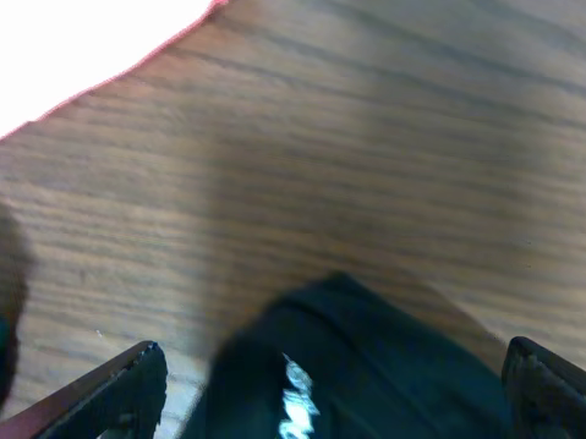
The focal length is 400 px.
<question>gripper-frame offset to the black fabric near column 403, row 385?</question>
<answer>right 1.0 in, down 1.4 in, forward 0.9 in</answer>
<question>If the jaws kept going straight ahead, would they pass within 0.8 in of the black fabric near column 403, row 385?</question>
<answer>no</answer>
